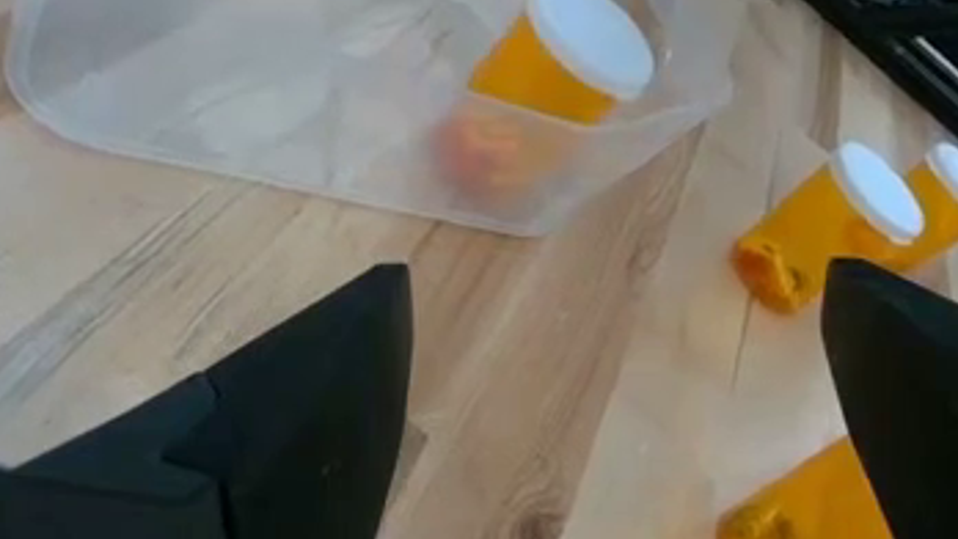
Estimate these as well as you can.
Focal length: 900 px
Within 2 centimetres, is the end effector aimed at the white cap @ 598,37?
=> yes
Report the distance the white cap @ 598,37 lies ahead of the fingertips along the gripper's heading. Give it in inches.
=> 6.8 inches
